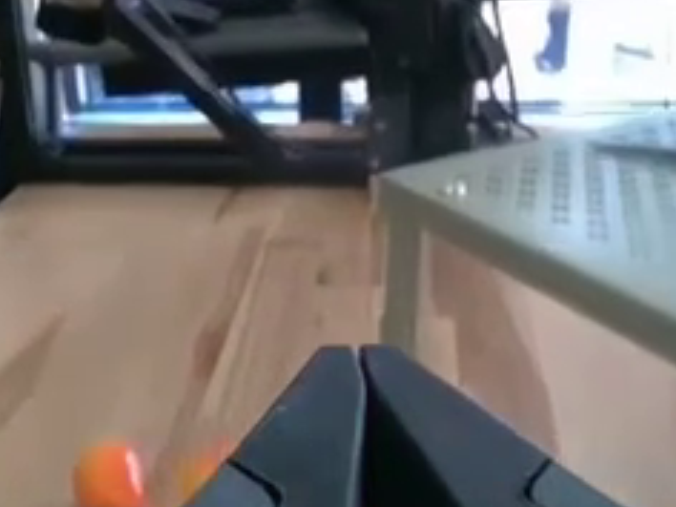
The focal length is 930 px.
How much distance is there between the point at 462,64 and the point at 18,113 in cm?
36.9

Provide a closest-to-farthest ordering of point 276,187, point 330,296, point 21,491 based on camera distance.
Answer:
point 21,491
point 330,296
point 276,187

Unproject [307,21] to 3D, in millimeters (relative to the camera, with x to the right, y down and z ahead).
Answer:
(-37, -277, 1099)

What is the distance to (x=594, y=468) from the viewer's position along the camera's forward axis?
16.91 inches

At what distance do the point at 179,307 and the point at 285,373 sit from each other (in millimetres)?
105

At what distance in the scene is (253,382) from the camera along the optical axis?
500mm

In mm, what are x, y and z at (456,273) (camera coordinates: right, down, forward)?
(77, 13, 619)

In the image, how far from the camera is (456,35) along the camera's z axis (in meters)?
0.712

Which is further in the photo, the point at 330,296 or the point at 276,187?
the point at 276,187

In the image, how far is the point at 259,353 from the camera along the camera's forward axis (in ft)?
1.723

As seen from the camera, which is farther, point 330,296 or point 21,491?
point 330,296

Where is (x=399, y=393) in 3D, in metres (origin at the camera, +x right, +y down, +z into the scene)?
(0.006, 0.013, 0.090)

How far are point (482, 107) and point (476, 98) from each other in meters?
0.011

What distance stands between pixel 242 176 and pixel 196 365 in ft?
0.968

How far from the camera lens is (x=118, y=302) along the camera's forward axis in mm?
586

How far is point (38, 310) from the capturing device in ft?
1.884

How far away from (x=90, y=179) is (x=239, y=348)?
324 millimetres

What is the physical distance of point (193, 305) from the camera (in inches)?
22.88

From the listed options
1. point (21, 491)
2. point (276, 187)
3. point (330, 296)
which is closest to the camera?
point (21, 491)

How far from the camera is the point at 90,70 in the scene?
2.969 ft

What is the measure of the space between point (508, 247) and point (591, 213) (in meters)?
0.036

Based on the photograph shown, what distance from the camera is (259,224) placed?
698mm
